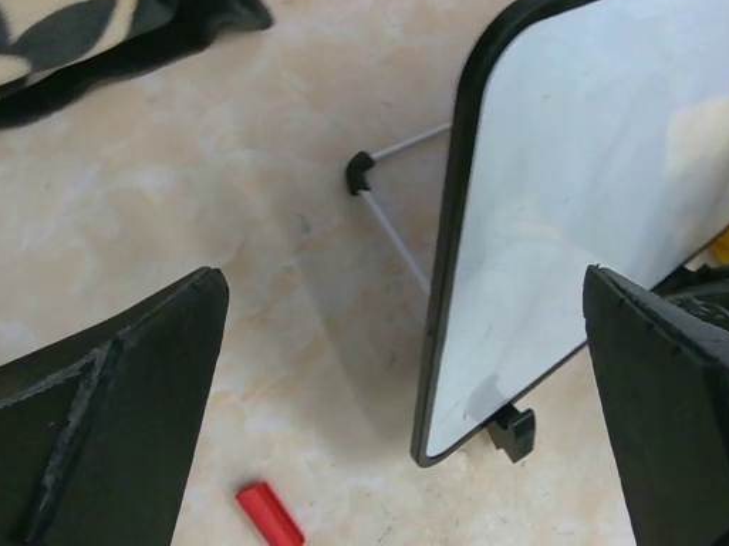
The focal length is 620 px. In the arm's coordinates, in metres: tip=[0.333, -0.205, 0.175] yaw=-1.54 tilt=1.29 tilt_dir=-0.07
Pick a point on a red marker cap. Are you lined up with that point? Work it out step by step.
Red marker cap: at (260, 502)
Where the gripper would land if it went straight down: (284, 373)
Offset right in the picture ≈ -0.007 m
Offset up in the picture ≈ -0.055 m
Picture right, in the arm's axes = (cos(yaw), sin(yaw)) = (cos(-1.54), sin(-1.54)) = (0.031, -1.000)
Picture up, in the arm's axes = (-sin(yaw), cos(yaw)) = (1.000, 0.031)
Move = offset right × picture right + offset up × picture up = -0.007 × (0.031, -1.000) + (-0.055) × (1.000, 0.031) = (-0.055, 0.005) m
Goal = tip + move = (0.333, -0.205) + (-0.055, 0.005) = (0.278, -0.200) m
Length of the move = √((-0.055)² + 0.005²) = 0.055 m
Lined up (within 0.02 m)? 0.055 ≥ 0.02, so no
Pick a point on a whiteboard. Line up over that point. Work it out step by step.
Whiteboard: at (645, 73)
Where the gripper would land if it went straight down: (284, 373)
Offset right in the picture ≈ 0.077 m
Offset up in the picture ≈ 0.072 m
Picture right, in the arm's axes = (cos(yaw), sin(yaw)) = (cos(-1.54), sin(-1.54)) = (0.031, -1.000)
Picture up, in the arm's axes = (-sin(yaw), cos(yaw)) = (1.000, 0.031)
Move = offset right × picture right + offset up × picture up = 0.077 × (0.031, -1.000) + 0.072 × (1.000, 0.031) = (0.074, -0.075) m
Goal = tip + move = (0.333, -0.205) + (0.074, -0.075) = (0.407, -0.280) m
Length of the move = √(0.074² + (-0.075)²) = 0.105 m
Already lined up (within 0.02 m)? 0.105 ≥ 0.02, so no
